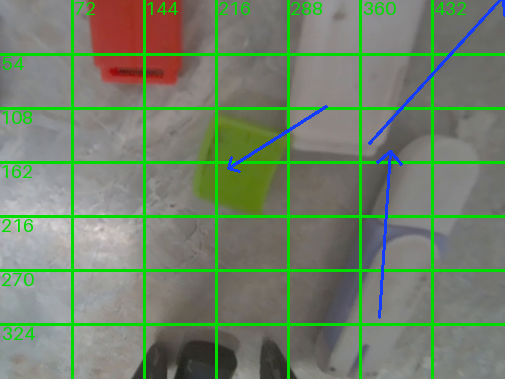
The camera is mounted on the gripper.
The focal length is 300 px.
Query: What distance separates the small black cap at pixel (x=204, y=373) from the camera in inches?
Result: 3.6
